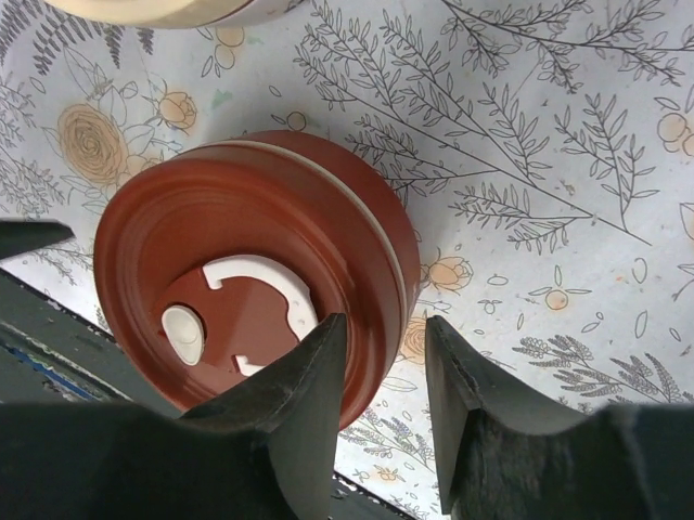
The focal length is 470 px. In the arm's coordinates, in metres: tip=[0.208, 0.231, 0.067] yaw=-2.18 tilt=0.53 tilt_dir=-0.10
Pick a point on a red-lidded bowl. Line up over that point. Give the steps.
Red-lidded bowl: at (256, 235)
Spot straight below the gripper: (387, 317)
Offset right in the picture: about -0.041 m
Offset up in the picture: about 0.027 m
Picture right, in the arm's axes = (cos(yaw), sin(yaw)) = (cos(-2.18), sin(-2.18)) = (-0.572, -0.820)
Picture up, in the arm's axes = (-sin(yaw), cos(yaw)) = (0.820, -0.572)
Move = offset right * picture right + offset up * picture up = -0.041 * (-0.572, -0.820) + 0.027 * (0.820, -0.572) = (0.046, 0.018) m
Goal = tip + move = (0.208, 0.231) + (0.046, 0.018) = (0.254, 0.249) m
Distance to move = sqrt(0.046^2 + 0.018^2) = 0.049 m
Lined up before the move (within 0.02 m)? 0.049 >= 0.02, so no
